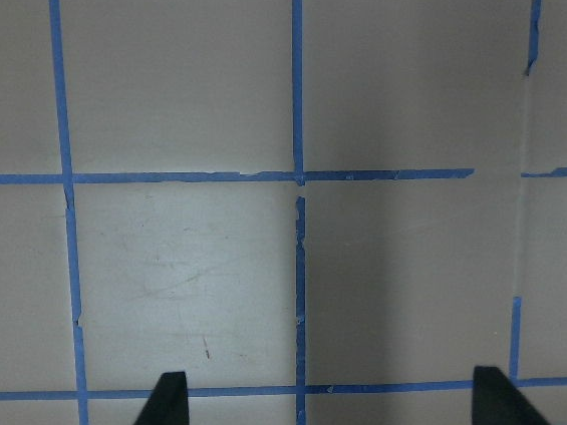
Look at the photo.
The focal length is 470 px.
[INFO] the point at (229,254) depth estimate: 50.1 cm.
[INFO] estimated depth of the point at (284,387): 52.2 cm.
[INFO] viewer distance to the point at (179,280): 50.4 cm.
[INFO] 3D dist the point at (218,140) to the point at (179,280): 15.6 cm.
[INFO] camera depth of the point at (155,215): 49.4 cm.
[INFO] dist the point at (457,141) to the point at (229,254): 27.1 cm.
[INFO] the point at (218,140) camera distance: 48.6 cm.
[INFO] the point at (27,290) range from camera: 50.2 cm.
